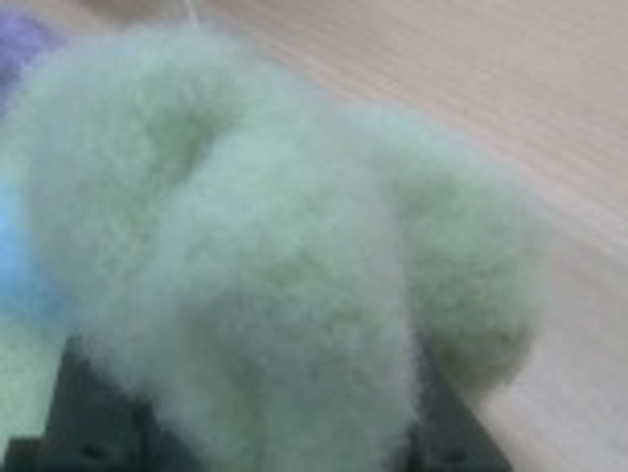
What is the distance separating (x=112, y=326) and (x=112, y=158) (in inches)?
0.61

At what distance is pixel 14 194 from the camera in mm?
90

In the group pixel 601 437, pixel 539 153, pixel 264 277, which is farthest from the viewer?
pixel 539 153

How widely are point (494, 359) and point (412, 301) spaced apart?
12 millimetres

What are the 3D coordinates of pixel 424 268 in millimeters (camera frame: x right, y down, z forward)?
(11, 4, 93)

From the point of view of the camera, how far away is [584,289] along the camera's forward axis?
0.157 m

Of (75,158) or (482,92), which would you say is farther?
(482,92)

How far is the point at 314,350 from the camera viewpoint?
0.075m

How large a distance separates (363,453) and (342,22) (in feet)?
0.476

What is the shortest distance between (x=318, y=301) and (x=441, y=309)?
0.96 inches

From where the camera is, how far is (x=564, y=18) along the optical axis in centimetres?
19.2

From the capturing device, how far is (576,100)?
0.180m

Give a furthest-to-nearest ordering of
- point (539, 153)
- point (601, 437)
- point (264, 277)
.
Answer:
point (539, 153) > point (601, 437) > point (264, 277)

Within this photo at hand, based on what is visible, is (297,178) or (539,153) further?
(539,153)

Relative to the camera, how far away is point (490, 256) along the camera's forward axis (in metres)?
0.095

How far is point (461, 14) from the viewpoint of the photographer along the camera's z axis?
0.654ft

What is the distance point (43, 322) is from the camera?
0.293 feet

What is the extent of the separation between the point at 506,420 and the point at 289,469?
77 millimetres

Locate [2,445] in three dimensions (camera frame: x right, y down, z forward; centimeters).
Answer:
(-3.3, 2.2, 8.8)

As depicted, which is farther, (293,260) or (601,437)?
(601,437)

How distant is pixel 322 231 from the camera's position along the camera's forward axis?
7.5 centimetres

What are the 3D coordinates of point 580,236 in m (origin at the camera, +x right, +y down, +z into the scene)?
(0.044, 0.001, 0.163)

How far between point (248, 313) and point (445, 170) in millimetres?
30
